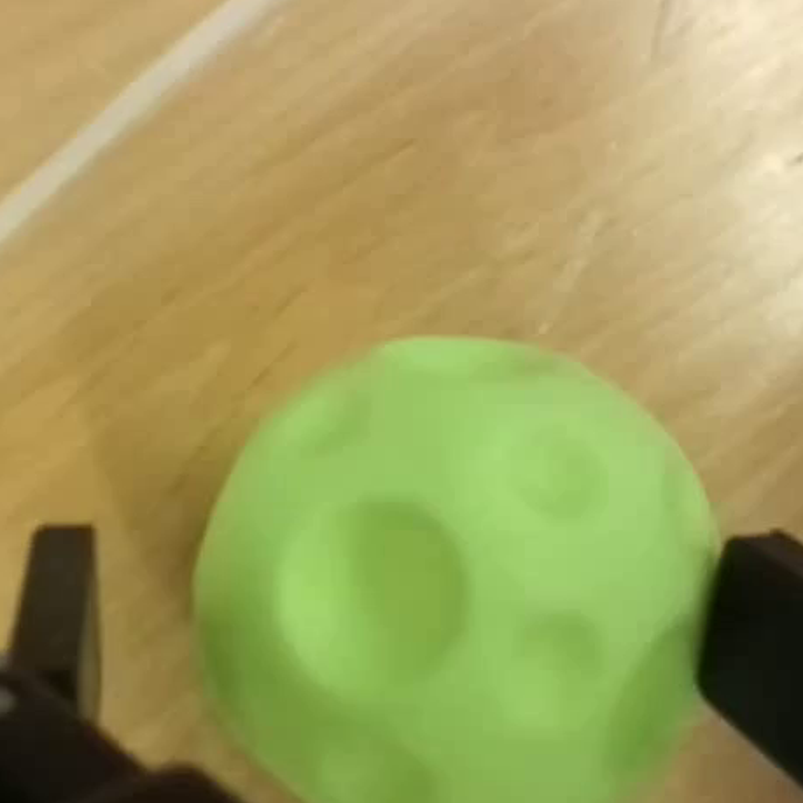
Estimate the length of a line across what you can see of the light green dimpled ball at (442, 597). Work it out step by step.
True size ≈ 5.9 cm
Opposite edges: (197, 563), (698, 633)
Size in the image = √((698 - 197)² + (633 - 563)²) = 506 px
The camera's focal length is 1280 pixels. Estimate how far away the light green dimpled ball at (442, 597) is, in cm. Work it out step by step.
Depth = focal length · true size / size in the image = 1280 · 5.9 / 506 = 14.9 cm
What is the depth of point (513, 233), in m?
0.194
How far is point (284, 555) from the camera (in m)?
0.146
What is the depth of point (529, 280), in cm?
19.4
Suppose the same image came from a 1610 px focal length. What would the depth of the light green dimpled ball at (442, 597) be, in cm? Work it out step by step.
Depth = focal length · true size / size in the image = 1610 · 5.9 / 506 = 18.8 cm
